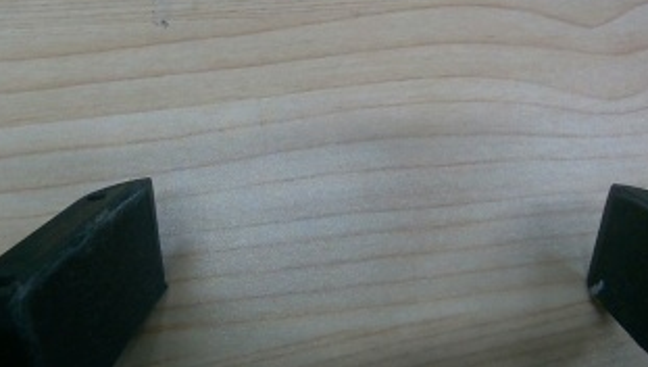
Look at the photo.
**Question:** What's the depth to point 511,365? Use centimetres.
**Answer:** 9.4 cm

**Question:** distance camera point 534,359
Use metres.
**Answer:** 0.094 m

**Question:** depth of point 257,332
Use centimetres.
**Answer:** 9.8 cm

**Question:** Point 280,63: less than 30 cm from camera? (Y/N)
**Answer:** Y

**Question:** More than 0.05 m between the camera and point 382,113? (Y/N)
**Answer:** Y

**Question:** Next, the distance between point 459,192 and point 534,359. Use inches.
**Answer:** 1.6 in

